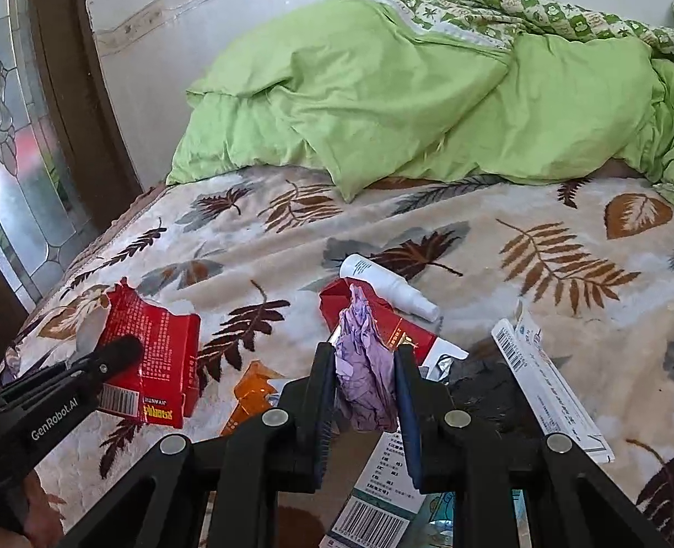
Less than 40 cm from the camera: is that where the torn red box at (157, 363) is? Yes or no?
Yes

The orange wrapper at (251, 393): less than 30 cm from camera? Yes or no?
Yes

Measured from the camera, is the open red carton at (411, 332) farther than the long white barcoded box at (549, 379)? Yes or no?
Yes

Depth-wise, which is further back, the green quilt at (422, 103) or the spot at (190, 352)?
The green quilt at (422, 103) is the more distant one.

